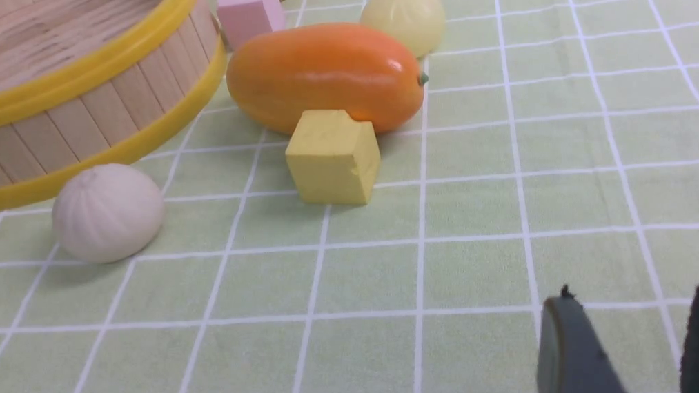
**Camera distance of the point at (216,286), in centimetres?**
29.4 centimetres.

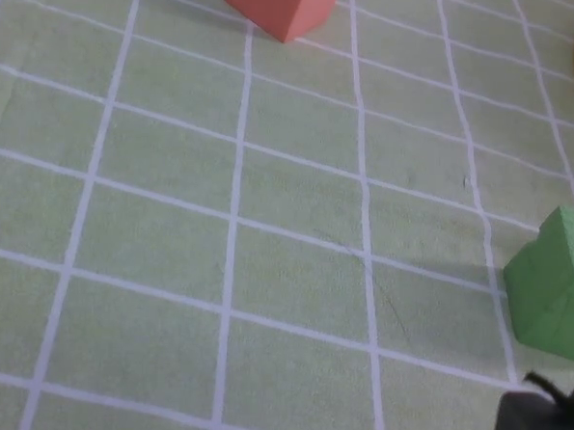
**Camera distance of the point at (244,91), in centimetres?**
33.1 centimetres.

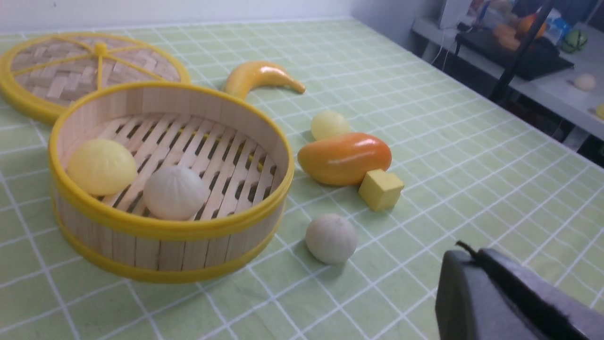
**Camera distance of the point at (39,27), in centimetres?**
62.8 centimetres.

